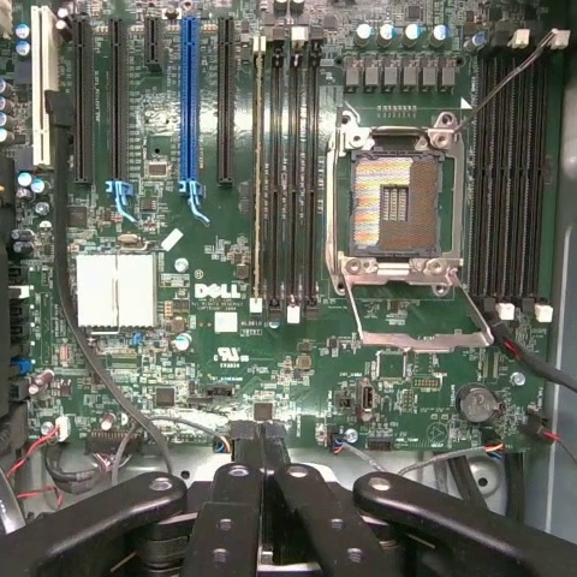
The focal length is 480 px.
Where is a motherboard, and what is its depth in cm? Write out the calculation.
Location: (301, 215)
Edges: (16, 225), (553, 225)
Size in the image = 553 − 16 = 537 px
Physical size ≈ 31.0 cm
Distance = focal length × physical size ÷ size in the image = 480 × 31.0 ÷ 537 = 27.7 cm
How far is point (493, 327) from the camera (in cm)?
25.1
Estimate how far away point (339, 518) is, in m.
0.09
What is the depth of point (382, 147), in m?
0.27
